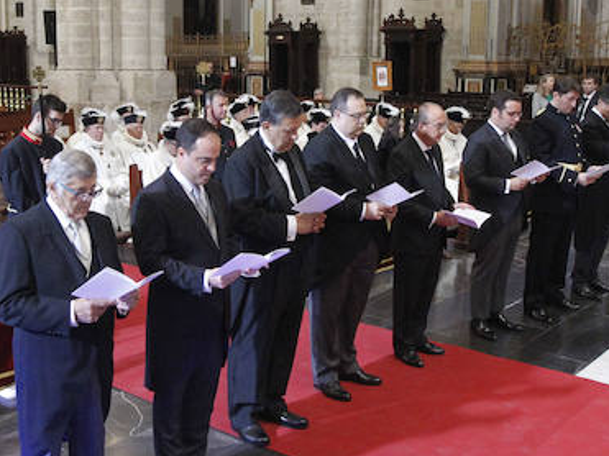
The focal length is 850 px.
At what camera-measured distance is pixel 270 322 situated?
4740 mm

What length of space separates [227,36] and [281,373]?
26.3m

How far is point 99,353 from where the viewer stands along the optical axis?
3.72 metres

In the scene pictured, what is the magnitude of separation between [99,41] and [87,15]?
0.44 m

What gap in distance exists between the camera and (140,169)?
9.17 meters

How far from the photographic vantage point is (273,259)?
4.53 meters

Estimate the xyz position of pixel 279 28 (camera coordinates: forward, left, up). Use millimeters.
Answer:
(21284, 635, 5021)

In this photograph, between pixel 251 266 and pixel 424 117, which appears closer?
pixel 251 266

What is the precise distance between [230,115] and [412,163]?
17.4 feet

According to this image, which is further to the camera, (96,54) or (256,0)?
(256,0)

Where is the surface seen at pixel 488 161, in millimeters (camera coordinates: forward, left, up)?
(6462, -1363, 502)

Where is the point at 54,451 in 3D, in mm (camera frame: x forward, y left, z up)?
(3658, 1075, -961)

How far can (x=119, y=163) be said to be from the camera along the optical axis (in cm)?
1007

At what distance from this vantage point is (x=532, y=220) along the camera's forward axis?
7236 millimetres

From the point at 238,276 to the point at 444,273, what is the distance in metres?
4.69

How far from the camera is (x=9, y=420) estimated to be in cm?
516

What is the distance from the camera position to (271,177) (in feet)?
15.9

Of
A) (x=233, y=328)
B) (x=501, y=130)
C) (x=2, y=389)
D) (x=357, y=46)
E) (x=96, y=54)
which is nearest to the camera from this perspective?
(x=233, y=328)

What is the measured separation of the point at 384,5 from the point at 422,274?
52.3 feet

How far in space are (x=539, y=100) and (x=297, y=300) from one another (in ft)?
42.1

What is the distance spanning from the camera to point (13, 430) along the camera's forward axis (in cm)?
501

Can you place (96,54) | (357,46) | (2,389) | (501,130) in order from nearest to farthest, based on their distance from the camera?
(2,389) < (501,130) < (96,54) < (357,46)
